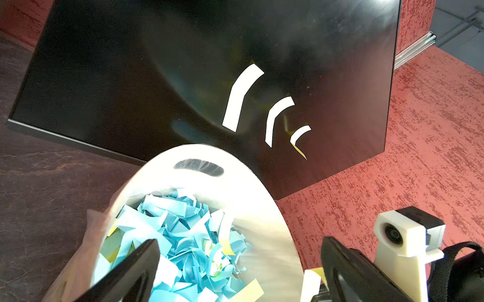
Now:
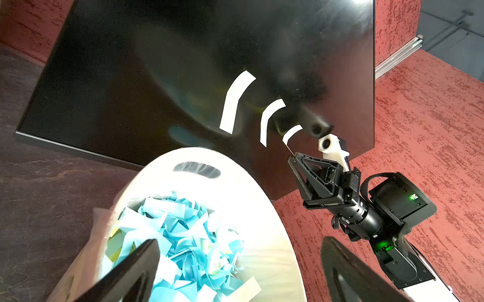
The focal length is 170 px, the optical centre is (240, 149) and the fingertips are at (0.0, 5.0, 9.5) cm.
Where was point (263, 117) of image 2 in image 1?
[269, 115]
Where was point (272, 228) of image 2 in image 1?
[273, 229]
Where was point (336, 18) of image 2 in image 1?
[357, 8]
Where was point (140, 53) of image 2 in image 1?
[142, 40]
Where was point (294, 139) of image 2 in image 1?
[302, 140]
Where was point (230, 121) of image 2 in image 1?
[235, 118]
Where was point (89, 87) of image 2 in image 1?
[87, 76]
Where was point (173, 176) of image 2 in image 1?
[174, 173]
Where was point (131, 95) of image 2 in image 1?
[132, 86]
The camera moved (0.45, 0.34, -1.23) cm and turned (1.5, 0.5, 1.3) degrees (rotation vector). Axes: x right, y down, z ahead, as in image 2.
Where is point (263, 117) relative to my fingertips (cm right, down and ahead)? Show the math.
Same point in image 1: (269, 115)
Lens distortion: small
Without the rotation = (269, 115) rotated by (-1.5, -0.5, -1.3) degrees = (267, 119)
Parallax in x = 267 − 263 = 4 px, too small to triangulate
Depth ≈ 25.7 cm
Right of the camera ≈ 3.5 cm
Down from the camera ≈ -4.6 cm
From the fingertips = (right, down, depth) − fingertips = (3.5, -4.6, 25.7) − (0.0, 5.0, 9.5) = (3.5, -9.6, 16.2) cm
Between the fingers? no
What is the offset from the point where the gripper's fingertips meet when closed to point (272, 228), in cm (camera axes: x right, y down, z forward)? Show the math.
Same point in image 1: (273, 229)
Lens distortion: small
Without the rotation = (273, 229) rotated by (-1.5, -0.5, -1.3) degrees = (274, 234)
Parallax in y = 234 − 228 = 6 px, too small to triangulate
Depth ≈ 29.8 cm
Right of the camera ≈ 5.6 cm
Down from the camera ≈ 13.1 cm
From the fingertips = (right, down, depth) − fingertips = (5.6, 13.1, 29.8) − (0.0, 5.0, 9.5) = (5.6, 8.1, 20.3) cm
Between the fingers? no
